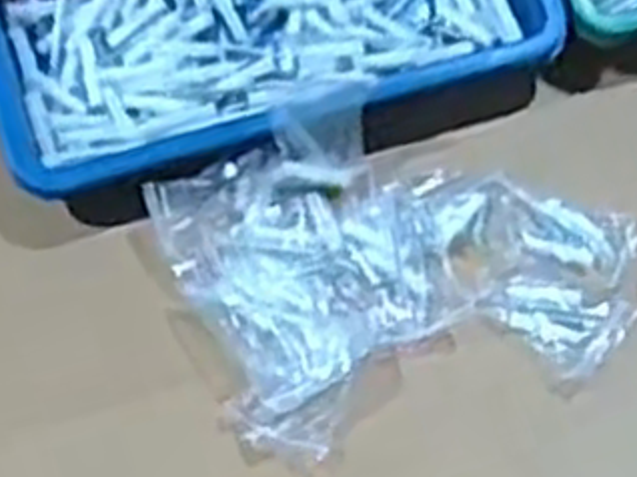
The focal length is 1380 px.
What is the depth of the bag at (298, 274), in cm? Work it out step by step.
Edges: (209, 167), (328, 456)
Actual size ≈ 12.4 cm
Size in the image = sqrt((328 - 209)^2 + (456 - 167)^2) = 313 px
Depth = focal length * actual size / size in the image = 1380 * 12.4 / 313 = 54.7 cm
